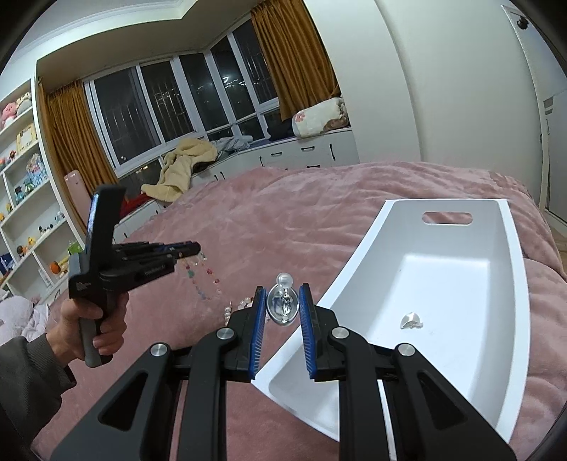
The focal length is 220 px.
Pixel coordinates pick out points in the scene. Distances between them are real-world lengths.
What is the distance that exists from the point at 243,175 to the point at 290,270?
24.32 inches

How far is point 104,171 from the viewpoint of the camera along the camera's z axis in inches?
58.61

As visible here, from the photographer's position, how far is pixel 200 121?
7.996ft

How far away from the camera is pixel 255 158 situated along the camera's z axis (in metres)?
2.120

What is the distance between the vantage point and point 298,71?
5.619 feet

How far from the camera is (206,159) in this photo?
1.997m

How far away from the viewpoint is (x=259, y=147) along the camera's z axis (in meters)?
2.010

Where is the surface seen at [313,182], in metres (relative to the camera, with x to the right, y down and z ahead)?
(0.101, -0.176, 0.705)

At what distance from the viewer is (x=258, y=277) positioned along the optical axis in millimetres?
399

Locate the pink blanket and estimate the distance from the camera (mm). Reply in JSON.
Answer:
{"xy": [284, 220], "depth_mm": 556}

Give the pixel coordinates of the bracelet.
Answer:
(202, 280)

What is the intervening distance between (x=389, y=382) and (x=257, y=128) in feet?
9.763

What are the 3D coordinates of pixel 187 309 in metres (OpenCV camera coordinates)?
(-0.187, 0.143, 0.379)

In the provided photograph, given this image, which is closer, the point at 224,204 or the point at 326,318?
the point at 326,318

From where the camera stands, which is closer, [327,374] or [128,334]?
[327,374]

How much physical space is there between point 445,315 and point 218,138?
3073mm

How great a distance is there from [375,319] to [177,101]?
3016 millimetres

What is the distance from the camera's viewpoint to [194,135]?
7.879 ft

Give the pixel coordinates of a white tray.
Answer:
(510, 284)

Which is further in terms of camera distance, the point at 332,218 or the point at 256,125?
the point at 256,125
